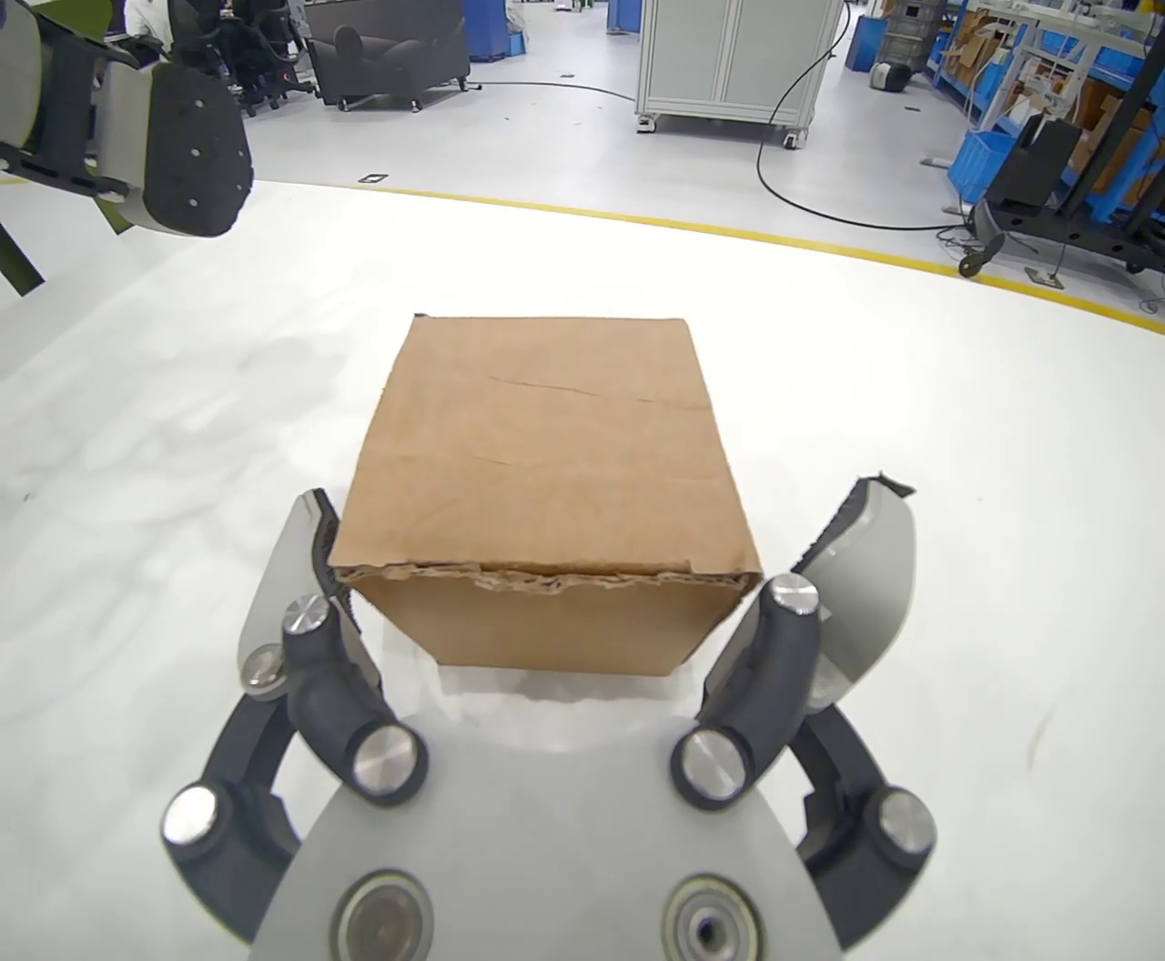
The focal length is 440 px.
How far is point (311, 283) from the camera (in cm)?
29.6
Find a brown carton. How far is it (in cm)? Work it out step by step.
Pixel: (543, 509)
Endpoints: (351, 492), (738, 498)
Size in pixels = sqrt((738 - 351)^2 + (498 - 492)^2) = 387 px
Real size ≈ 7.9 cm
Depth = focal length * real size / size in pixels = 440 * 7.9 / 387 = 9.0 cm
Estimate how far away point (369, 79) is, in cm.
266.1
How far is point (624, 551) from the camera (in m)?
0.08
